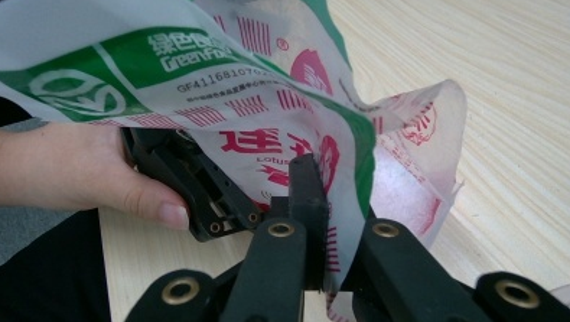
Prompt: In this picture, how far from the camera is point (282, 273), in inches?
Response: 2 in

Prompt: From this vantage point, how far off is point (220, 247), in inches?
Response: 8 in

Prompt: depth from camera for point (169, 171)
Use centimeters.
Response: 16 cm

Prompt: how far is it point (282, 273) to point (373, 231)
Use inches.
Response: 1 in

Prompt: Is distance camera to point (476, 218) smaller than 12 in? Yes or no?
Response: yes

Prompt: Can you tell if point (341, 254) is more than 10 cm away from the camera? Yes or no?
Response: no

